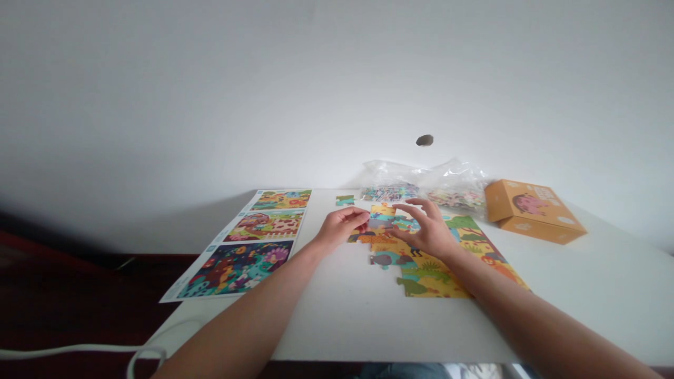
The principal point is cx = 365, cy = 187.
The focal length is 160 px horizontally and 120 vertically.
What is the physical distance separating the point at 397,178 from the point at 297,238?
1.113ft

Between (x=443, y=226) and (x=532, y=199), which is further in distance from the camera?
(x=532, y=199)

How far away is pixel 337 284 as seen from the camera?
278mm

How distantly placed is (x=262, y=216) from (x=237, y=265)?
0.15m

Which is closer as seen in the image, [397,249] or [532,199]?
[397,249]

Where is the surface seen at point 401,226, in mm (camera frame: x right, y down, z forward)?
(87, 123, 392)

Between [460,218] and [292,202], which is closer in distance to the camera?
[460,218]

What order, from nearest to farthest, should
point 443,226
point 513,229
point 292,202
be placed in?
point 443,226 → point 513,229 → point 292,202

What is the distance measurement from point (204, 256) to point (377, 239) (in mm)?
350

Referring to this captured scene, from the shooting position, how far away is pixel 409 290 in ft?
0.87

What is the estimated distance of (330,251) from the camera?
281mm

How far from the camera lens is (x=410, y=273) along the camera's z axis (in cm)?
29.2

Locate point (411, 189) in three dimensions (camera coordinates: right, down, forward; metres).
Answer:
(0.140, 0.008, 0.492)

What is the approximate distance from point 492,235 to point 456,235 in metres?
0.11

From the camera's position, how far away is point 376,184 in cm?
50.4

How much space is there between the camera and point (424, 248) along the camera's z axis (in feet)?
0.90

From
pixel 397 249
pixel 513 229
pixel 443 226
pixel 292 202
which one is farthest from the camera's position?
pixel 292 202

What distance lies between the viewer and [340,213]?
31.7 cm

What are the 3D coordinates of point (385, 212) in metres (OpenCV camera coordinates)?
(0.038, 0.064, 0.315)

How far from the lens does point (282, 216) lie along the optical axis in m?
0.43

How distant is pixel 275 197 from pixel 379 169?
341 millimetres

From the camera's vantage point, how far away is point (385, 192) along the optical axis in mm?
486

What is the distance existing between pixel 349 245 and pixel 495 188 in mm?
466
